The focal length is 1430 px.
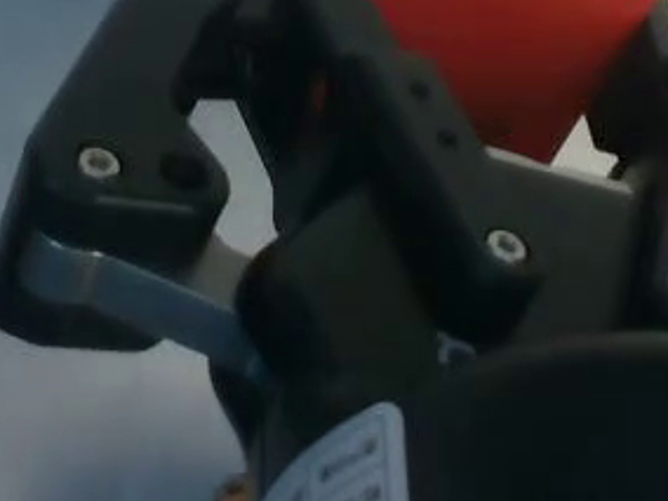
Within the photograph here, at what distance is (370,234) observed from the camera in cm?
15.1

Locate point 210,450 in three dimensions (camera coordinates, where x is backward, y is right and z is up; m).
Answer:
(-0.361, -0.031, -0.050)

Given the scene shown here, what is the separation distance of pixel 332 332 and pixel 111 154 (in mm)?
34

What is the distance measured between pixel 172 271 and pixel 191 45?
0.04 metres

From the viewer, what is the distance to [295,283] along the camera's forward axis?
14.1cm

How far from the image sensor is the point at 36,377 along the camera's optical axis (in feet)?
1.09

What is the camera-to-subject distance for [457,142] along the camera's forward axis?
0.16 metres

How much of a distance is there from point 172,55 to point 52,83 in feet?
0.37

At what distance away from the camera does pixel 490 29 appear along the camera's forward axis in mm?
217

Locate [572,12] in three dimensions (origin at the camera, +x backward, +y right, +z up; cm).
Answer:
(-21.6, 3.6, 3.6)

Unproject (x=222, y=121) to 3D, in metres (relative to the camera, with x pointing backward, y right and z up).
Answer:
(-0.306, -0.024, 0.028)

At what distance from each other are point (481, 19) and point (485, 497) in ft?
0.39

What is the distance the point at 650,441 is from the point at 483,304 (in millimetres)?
30

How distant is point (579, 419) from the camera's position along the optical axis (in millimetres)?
116

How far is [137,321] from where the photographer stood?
5.97 inches

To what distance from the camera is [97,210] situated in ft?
0.48

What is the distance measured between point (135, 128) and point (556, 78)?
0.09m

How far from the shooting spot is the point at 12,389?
33.5 cm
